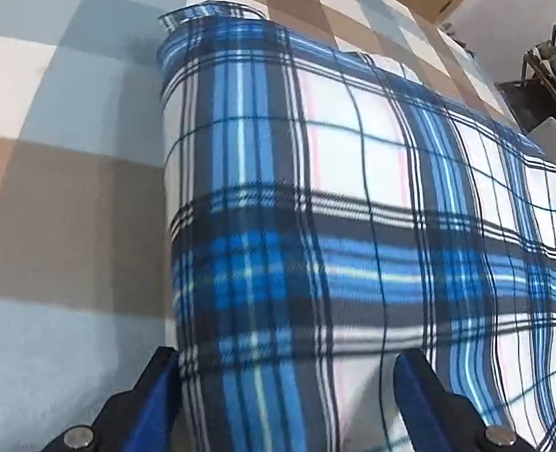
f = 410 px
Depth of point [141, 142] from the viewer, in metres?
about 0.157m
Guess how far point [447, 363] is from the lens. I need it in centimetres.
about 13.0cm
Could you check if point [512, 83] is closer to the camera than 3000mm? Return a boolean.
true
